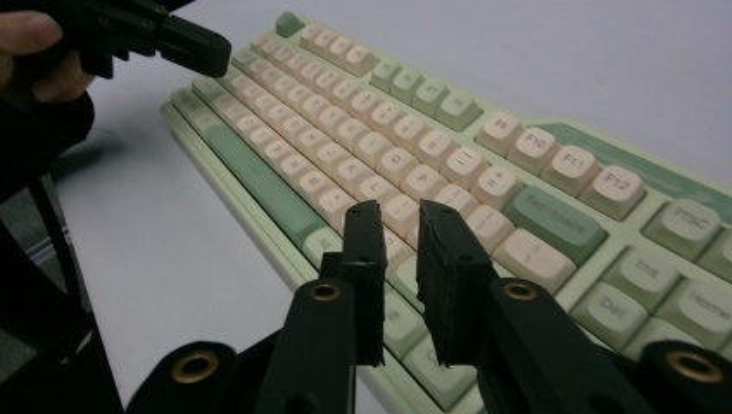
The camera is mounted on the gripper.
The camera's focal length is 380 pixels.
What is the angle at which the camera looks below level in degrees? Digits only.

51

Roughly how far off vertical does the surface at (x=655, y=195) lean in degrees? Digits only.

88

